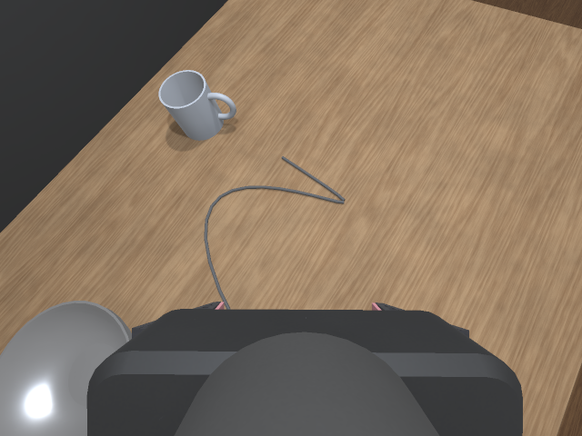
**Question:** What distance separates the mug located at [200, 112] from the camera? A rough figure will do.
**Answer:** About 0.42 m from the camera.

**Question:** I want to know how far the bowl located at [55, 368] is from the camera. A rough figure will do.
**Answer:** Estimated at 0.36 m.

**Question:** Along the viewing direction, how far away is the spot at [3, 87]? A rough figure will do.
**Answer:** I'd estimate 0.40 m.

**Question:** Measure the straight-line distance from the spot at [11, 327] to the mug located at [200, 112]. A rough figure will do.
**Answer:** Straight line: 0.43 m.

